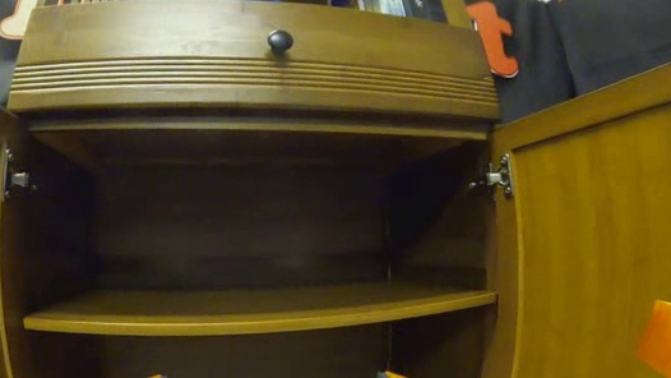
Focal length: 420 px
the brown wooden shoe cabinet at (249, 77) camera distance	14.2 inches
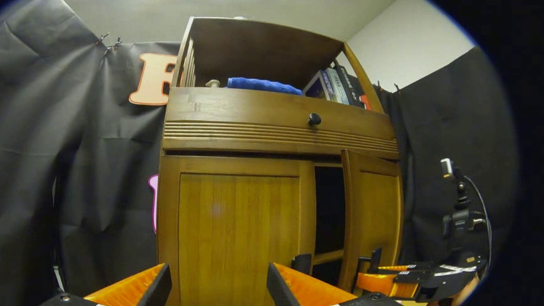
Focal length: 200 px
the shoe cabinet at (280, 127) camera distance	14.1 inches
